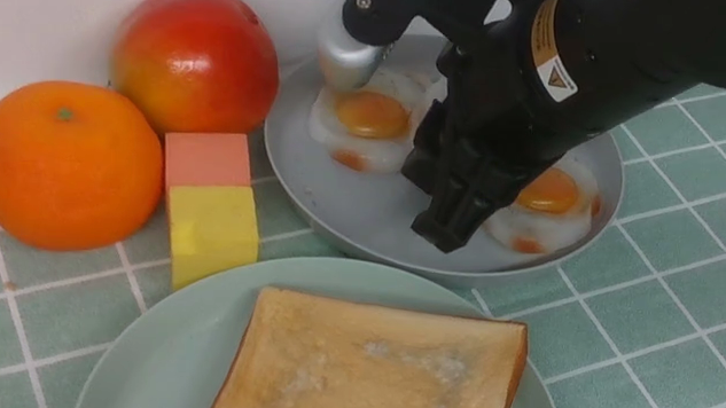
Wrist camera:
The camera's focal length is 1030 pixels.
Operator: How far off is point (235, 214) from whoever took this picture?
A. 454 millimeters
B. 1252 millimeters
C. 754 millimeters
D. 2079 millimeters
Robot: A. 454 millimeters
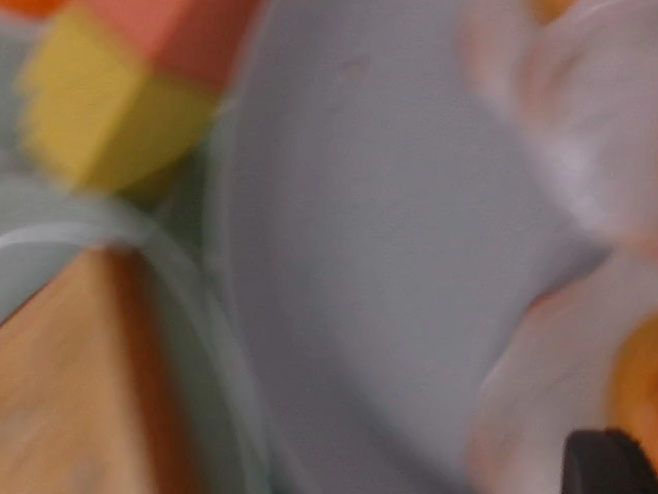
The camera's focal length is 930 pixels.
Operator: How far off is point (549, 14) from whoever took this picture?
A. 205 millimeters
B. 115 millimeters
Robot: A. 205 millimeters
